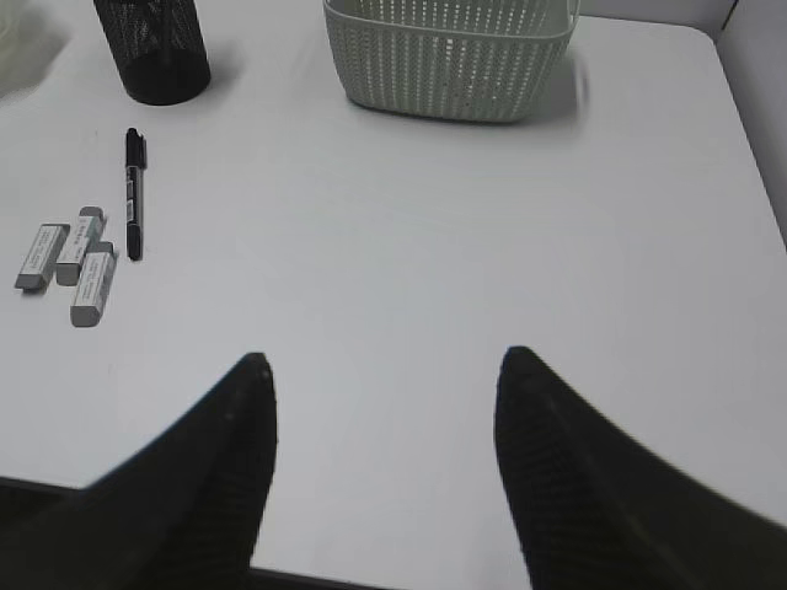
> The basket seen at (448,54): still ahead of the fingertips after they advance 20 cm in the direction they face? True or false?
True
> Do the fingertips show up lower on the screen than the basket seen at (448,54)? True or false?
True
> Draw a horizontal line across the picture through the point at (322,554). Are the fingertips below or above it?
Above
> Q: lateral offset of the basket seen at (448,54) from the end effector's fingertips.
2.1 in right
